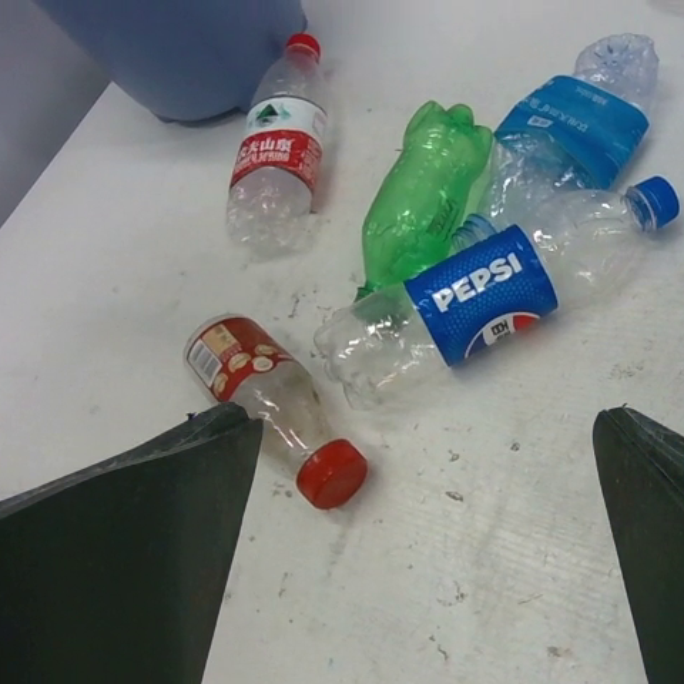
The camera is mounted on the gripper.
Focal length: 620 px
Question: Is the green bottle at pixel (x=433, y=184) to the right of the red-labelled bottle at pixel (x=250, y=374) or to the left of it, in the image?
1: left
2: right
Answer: 2

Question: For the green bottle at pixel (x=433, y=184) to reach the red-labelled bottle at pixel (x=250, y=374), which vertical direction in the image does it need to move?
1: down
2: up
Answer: 1

